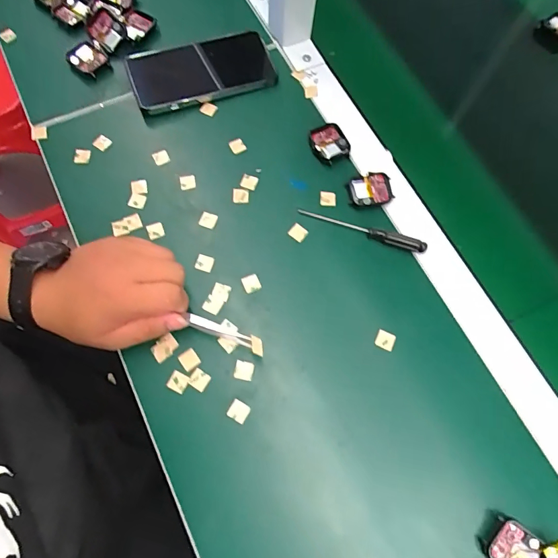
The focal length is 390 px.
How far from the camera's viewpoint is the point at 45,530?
11.44 inches

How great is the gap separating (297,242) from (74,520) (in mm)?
316

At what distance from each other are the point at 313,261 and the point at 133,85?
0.291 metres

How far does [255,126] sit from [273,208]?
10.7cm

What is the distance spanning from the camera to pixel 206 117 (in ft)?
1.472

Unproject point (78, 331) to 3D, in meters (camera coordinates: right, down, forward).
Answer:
(-0.166, 0.043, 0.326)

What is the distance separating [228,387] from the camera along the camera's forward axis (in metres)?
0.354

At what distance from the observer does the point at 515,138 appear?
0.906 meters

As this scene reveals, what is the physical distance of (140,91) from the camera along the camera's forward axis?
44.6cm

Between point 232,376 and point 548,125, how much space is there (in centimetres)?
84.5

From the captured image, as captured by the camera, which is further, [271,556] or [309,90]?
[309,90]

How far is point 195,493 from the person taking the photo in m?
0.339

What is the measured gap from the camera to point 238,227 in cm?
40.8

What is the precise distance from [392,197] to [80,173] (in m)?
0.332

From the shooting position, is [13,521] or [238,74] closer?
[13,521]

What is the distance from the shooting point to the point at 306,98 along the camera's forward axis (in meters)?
0.467

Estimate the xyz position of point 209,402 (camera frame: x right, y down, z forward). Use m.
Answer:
(-0.062, 0.110, 0.351)

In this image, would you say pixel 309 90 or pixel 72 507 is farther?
pixel 309 90

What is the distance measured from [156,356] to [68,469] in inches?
4.71

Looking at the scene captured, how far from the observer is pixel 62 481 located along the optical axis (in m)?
0.329

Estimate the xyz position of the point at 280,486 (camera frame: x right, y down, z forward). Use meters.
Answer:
(0.001, 0.181, 0.342)

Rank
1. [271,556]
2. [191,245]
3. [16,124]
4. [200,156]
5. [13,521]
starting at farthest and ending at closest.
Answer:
[16,124] > [200,156] > [191,245] > [271,556] > [13,521]

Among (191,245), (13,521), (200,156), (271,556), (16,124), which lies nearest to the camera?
(13,521)
